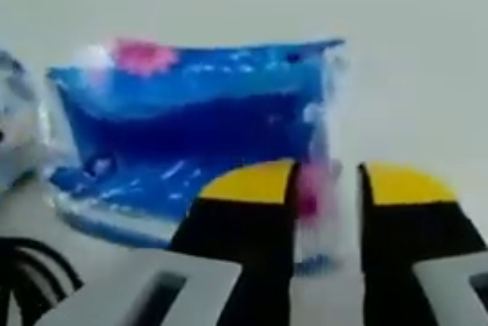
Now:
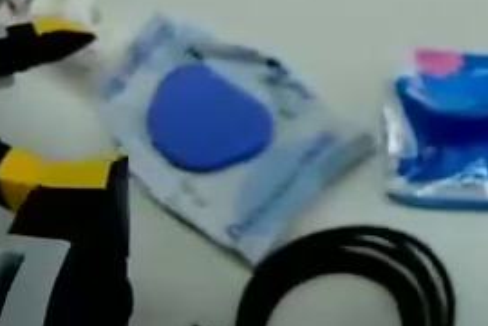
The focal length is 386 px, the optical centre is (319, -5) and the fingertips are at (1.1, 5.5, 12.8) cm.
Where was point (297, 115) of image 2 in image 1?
[12, 116]
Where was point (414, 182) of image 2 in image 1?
[78, 196]
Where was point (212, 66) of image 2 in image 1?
out of view
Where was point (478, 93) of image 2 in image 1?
[154, 94]
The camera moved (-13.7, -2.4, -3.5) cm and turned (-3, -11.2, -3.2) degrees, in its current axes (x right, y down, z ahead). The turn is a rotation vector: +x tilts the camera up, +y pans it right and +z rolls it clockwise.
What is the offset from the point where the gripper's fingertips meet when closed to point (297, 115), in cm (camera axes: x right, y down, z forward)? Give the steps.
Same point in image 1: (12, 116)
Lens distortion: too large to triangulate
Depth ≈ 23.7 cm
Right of the camera ≈ -1.4 cm
Down from the camera ≈ 7.6 cm
Offset = (right, down, depth) - fingertips = (-1.4, 7.6, 23.7) - (1.1, 5.5, 12.8) = (-2.5, 2.1, 10.9) cm
Would the fingertips close on that exact spot? no
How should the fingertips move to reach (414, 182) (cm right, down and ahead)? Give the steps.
Same point in image 1: (78, 196)
Lens distortion: too large to triangulate
Depth ≈ 18.8 cm
Right of the camera ≈ 5.2 cm
Down from the camera ≈ 10.1 cm
Offset = (right, down, depth) - fingertips = (5.2, 10.1, 18.8) - (1.1, 5.5, 12.8) = (4.1, 4.6, 6.0) cm
Would the fingertips close on that exact spot? no
